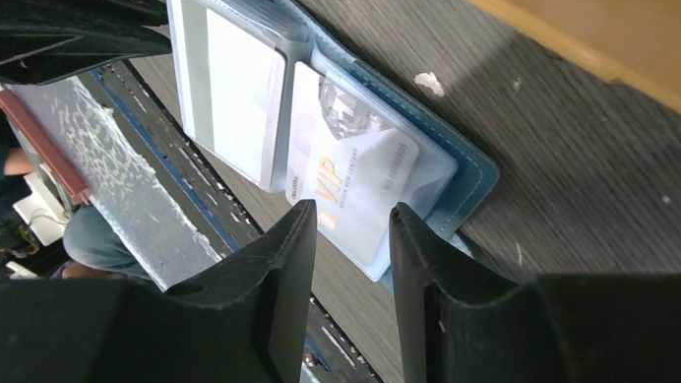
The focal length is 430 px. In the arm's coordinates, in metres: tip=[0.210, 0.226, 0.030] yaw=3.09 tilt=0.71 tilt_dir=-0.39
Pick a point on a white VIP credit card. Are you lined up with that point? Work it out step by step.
White VIP credit card: pixel (353, 155)
Spot straight below the gripper: (373, 190)
Error right in the image ≈ -0.010 m
Error up in the image ≈ 0.013 m
Image right, in the arm's axes = (cos(yaw), sin(yaw)) = (cos(3.09), sin(3.09)) = (-0.999, 0.052)
Image up, in the arm's axes = (-sin(yaw), cos(yaw)) = (-0.052, -0.999)
Move = error right × image right + error up × image up = -0.010 × (-0.999, 0.052) + 0.013 × (-0.052, -0.999) = (0.009, -0.014) m
Target = tip + move = (0.210, 0.226) + (0.009, -0.014) = (0.219, 0.212) m
Distance to move = √(0.009² + (-0.014)²) = 0.017 m
Lined up (within 0.02 m)? 0.017 < 0.02, so yes
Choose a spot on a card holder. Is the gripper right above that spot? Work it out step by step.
Card holder: pixel (475, 176)
Spot straight below the gripper: (373, 190)
Error right in the image ≈ 0.035 m
Error up in the image ≈ 0.024 m
Image right, in the arm's axes = (cos(yaw), sin(yaw)) = (cos(3.09), sin(3.09)) = (-0.999, 0.052)
Image up, in the arm's axes = (-sin(yaw), cos(yaw)) = (-0.052, -0.999)
Move = error right × image right + error up × image up = 0.035 × (-0.999, 0.052) + 0.024 × (-0.052, -0.999) = (-0.036, -0.022) m
Target = tip + move = (0.210, 0.226) + (-0.036, -0.022) = (0.174, 0.204) m
Distance to move = √((-0.036)² + (-0.022)²) = 0.042 m
Lined up (within 0.02 m)? 0.042 ≥ 0.02, so no
